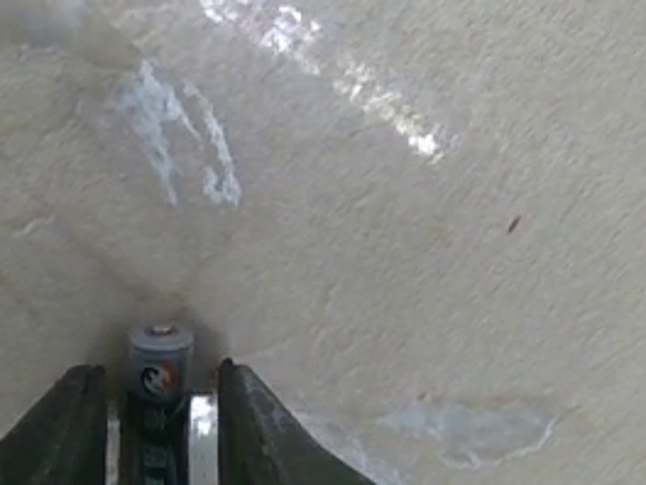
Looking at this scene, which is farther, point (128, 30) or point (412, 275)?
point (412, 275)

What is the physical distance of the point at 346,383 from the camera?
0.529 ft

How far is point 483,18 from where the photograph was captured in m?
0.15

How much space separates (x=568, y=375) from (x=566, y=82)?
5.1cm

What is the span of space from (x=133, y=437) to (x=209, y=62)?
0.06 meters

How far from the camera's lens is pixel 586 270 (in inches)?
6.65

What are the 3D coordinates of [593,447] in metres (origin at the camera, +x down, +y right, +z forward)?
(0.037, 0.048, 0.182)

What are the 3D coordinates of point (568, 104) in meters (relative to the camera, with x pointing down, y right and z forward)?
(-0.021, 0.037, 0.158)

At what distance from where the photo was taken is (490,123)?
0.15 meters

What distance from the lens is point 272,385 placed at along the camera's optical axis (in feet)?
0.52

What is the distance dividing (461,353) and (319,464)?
0.225 feet

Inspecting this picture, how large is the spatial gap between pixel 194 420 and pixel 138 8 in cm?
6.6

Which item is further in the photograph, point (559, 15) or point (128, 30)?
point (559, 15)

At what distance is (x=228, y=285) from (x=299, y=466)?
0.05m

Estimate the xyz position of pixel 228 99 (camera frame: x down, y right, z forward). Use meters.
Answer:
(-0.021, -0.014, 0.140)

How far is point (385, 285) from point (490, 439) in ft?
0.12

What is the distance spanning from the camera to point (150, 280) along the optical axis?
145 mm

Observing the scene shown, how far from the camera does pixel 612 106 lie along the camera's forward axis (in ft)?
0.53

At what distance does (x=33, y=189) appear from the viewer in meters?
0.13

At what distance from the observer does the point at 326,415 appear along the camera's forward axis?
162 mm
